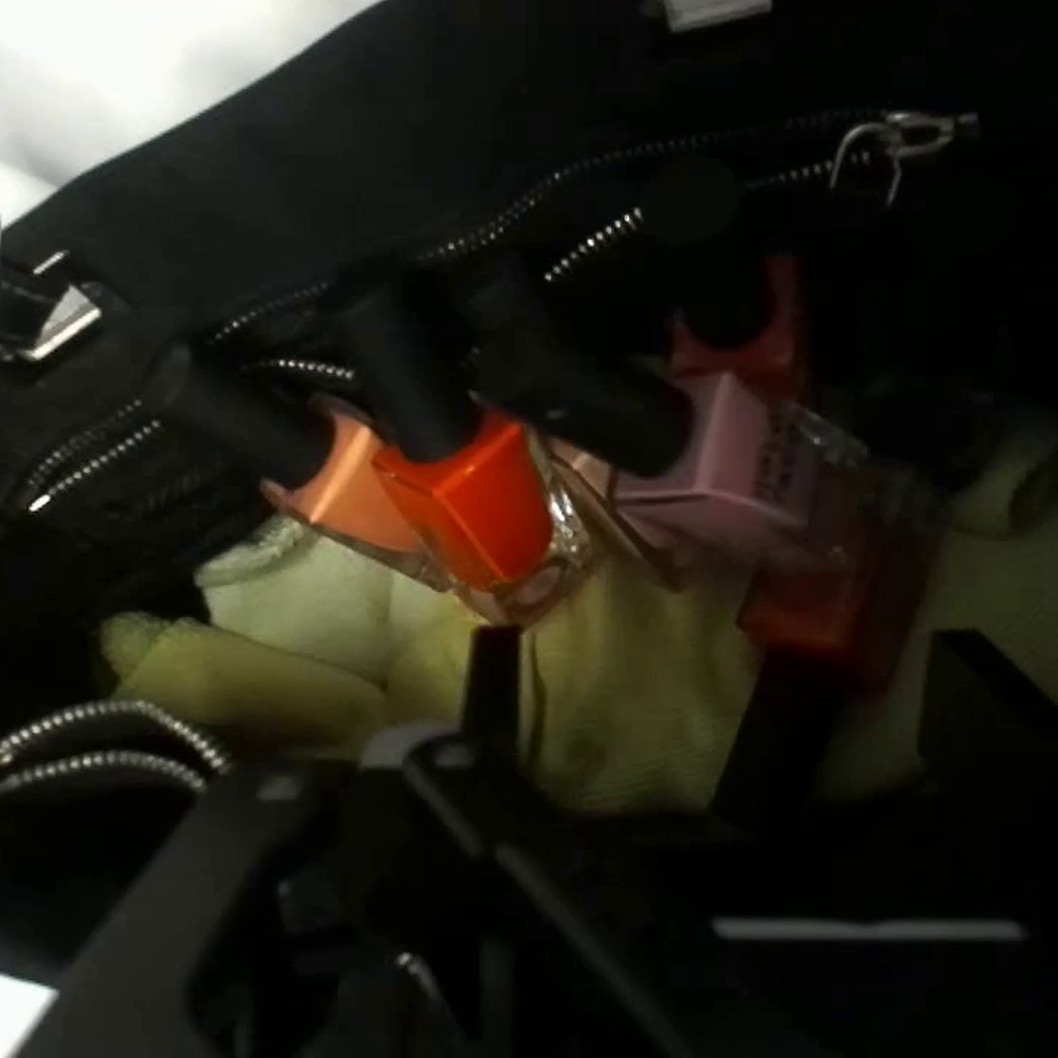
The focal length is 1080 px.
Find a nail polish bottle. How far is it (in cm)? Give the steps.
Position in the image: (738, 328)
Edges: (702, 158), (748, 384)
Size in the image = √((748 − 702)² + (384 − 158)²) = 231 px
Actual size ≈ 4.3 cm
Distance = focal length × actual size ÷ size in the image = 1080 × 4.3 ÷ 231 = 20.1 cm
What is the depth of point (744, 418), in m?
0.193
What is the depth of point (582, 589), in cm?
24.4
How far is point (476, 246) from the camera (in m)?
0.200
